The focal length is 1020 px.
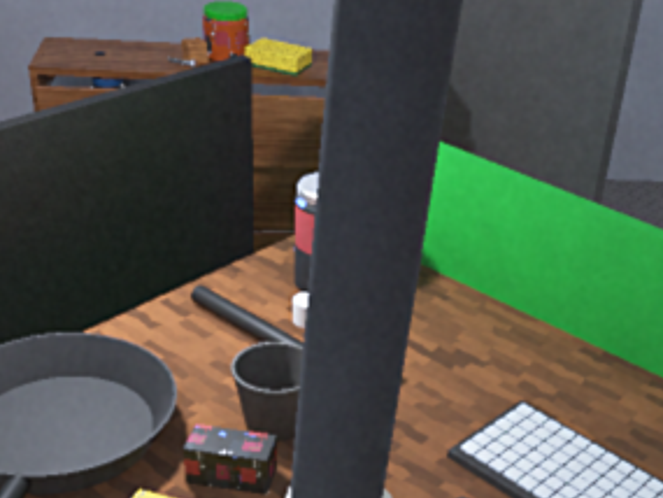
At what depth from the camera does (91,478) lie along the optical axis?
1.00m

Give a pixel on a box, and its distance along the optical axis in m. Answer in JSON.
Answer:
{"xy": [231, 459], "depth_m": 0.995}

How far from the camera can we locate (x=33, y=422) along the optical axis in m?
1.09

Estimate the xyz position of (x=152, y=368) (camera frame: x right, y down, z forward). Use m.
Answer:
(-0.195, 0.132, 1.133)

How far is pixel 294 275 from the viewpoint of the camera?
138.8cm

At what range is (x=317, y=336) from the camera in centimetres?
62.8

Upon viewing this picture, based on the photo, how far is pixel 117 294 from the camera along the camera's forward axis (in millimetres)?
1518

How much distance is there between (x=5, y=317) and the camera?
1.38 metres

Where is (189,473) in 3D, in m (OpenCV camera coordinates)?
(-0.141, 0.223, 1.014)

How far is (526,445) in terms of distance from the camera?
1067 millimetres

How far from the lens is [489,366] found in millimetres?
1219
